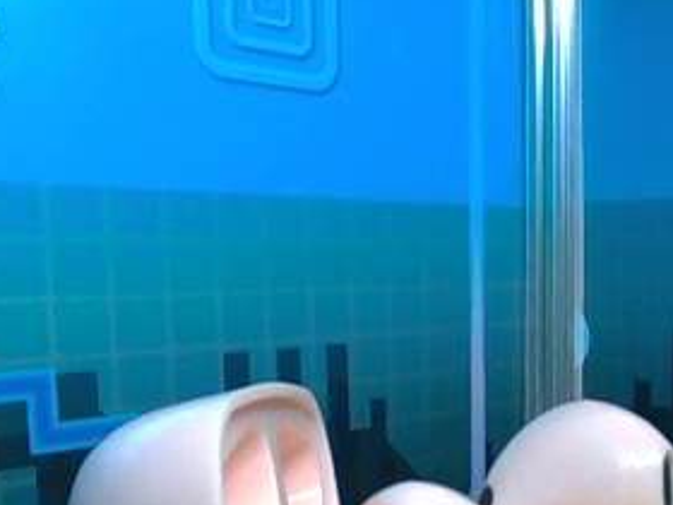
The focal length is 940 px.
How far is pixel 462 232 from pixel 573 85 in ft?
0.538

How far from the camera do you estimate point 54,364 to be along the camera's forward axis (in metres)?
0.569

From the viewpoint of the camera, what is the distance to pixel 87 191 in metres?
0.588

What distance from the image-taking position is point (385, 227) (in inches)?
28.75

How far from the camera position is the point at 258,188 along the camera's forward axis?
0.662m

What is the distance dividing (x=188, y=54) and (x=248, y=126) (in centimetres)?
6.0

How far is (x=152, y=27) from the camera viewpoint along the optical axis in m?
0.619

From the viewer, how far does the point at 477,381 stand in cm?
78.6

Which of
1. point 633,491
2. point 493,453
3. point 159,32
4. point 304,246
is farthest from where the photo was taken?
point 493,453

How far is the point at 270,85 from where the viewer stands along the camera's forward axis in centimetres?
67.0

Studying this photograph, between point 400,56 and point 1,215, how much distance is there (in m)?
0.329

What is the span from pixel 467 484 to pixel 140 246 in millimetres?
350

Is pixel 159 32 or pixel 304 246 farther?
pixel 304 246

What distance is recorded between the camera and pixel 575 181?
811mm

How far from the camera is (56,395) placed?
1.868 ft

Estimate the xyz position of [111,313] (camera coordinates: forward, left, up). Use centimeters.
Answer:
(59.3, 13.6, -3.9)

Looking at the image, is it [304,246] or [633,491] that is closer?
[633,491]

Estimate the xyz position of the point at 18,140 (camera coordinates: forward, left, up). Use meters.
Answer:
(0.564, 0.178, 0.061)

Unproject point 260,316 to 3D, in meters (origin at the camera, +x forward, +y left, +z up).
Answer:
(0.659, 0.051, -0.045)

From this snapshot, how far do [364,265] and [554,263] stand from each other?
19.4 cm

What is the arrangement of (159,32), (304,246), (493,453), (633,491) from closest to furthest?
1. (633,491)
2. (159,32)
3. (304,246)
4. (493,453)

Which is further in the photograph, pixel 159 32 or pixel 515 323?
pixel 515 323

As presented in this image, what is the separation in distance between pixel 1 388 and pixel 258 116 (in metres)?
0.246
